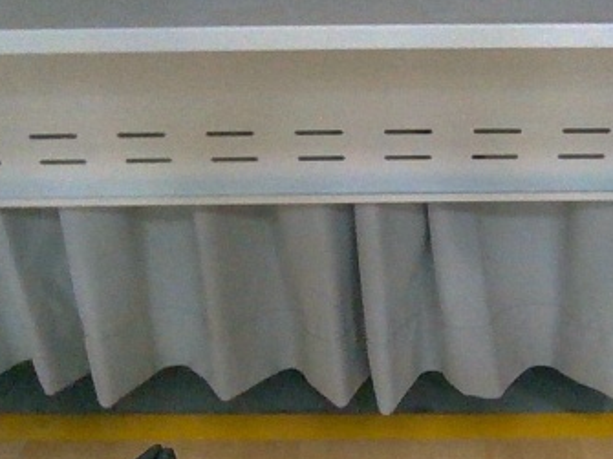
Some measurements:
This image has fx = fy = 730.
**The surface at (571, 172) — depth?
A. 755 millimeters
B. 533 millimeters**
A

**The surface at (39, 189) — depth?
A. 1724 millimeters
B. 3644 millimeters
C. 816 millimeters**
C

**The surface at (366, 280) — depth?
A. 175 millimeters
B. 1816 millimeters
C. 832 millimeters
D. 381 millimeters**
C

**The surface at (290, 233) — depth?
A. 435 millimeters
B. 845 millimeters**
B

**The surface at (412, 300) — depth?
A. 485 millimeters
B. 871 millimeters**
B

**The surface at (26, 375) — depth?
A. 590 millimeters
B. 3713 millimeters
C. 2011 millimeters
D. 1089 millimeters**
D

